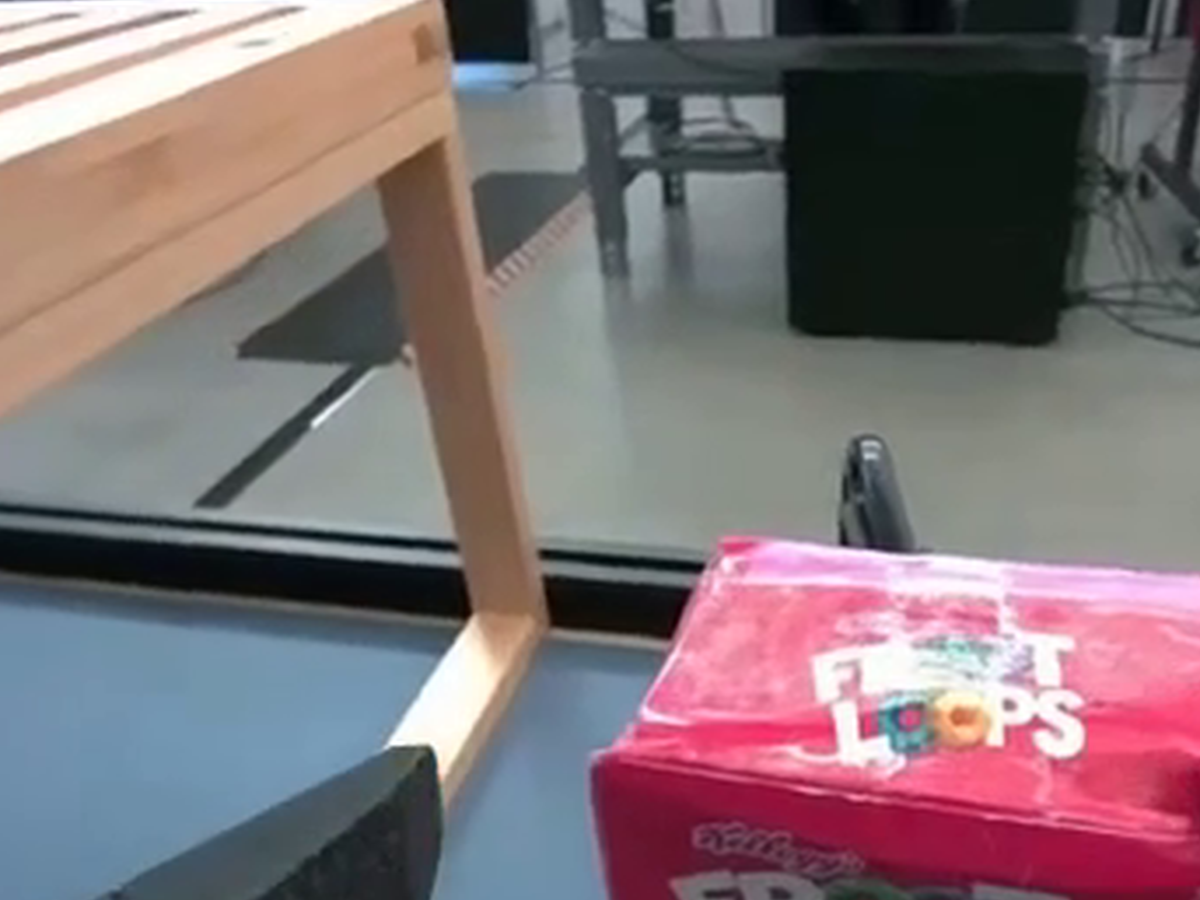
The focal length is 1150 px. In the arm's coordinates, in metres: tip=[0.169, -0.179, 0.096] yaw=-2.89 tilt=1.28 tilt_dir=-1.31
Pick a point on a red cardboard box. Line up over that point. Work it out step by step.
Red cardboard box: at (946, 880)
Going straight down, the gripper lands at: (853, 844)
Error right in the image ≈ 0.009 m
Error up in the image ≈ -0.002 m
Image right, in the arm's axes = (cos(yaw), sin(yaw)) = (cos(-2.89), sin(-2.89)) = (-0.969, -0.249)
Image up, in the arm's axes = (-sin(yaw), cos(yaw)) = (0.249, -0.969)
Move = error right × image right + error up × image up = 0.009 × (-0.969, -0.249) + (-0.002) × (0.249, -0.969) = (-0.009, 0.000) m
New position = tip + move = (0.169, -0.179) + (-0.009, 0.000) = (0.160, -0.179) m
Length of the move = √((-0.009)² + 0.000²) = 0.009 m
Already lined up (within 0.02 m)? 0.009 < 0.02, so yes
